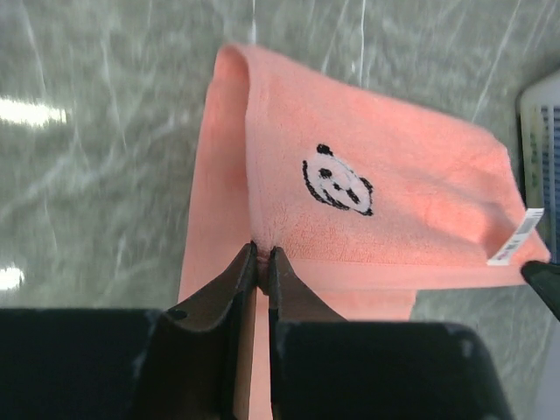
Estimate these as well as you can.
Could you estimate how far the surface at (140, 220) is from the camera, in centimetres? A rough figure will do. 22
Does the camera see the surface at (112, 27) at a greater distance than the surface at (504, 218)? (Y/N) N
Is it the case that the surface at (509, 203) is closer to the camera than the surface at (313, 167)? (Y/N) N
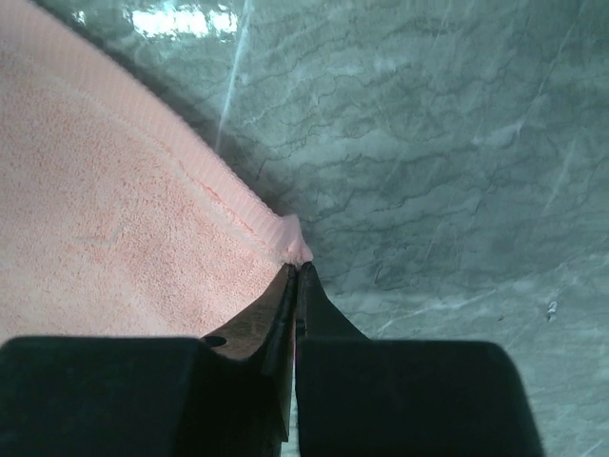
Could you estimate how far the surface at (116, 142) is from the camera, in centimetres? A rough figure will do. 13
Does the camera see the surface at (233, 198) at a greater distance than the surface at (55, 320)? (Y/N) N
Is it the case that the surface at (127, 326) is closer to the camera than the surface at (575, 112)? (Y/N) N
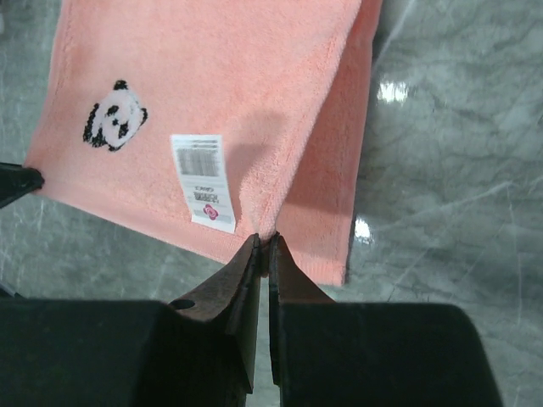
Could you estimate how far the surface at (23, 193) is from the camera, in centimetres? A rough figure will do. 26
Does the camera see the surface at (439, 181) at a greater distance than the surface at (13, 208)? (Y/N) N
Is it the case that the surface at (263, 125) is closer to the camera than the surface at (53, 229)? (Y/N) Y
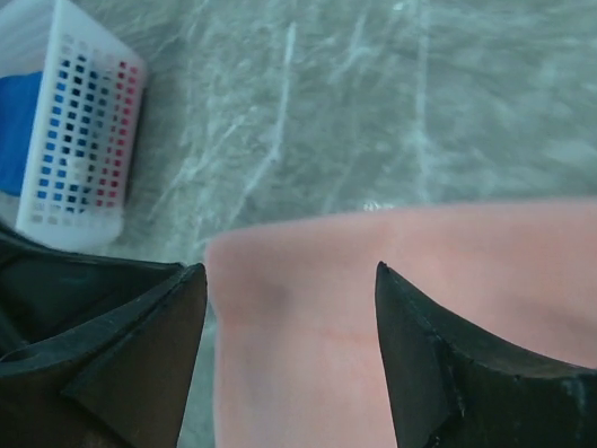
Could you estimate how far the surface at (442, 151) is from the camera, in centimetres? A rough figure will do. 23
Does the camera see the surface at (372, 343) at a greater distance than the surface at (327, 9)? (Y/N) N
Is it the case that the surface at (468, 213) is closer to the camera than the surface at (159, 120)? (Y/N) Y
